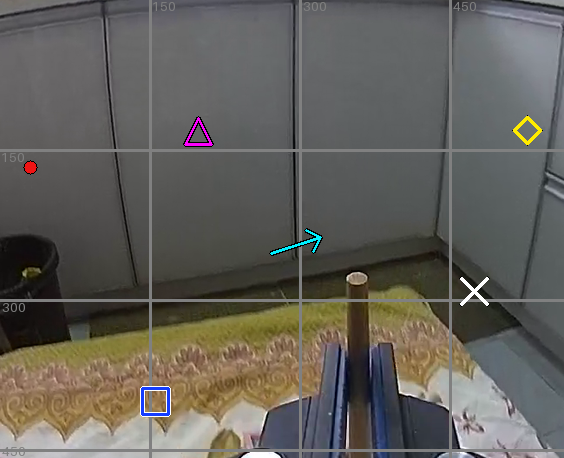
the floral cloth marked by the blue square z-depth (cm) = 59
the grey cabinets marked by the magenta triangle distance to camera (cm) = 114
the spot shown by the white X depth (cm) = 134
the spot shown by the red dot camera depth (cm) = 107
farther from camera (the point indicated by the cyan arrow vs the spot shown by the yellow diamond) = point indicated by the cyan arrow
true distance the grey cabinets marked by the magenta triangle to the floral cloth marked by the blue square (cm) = 69
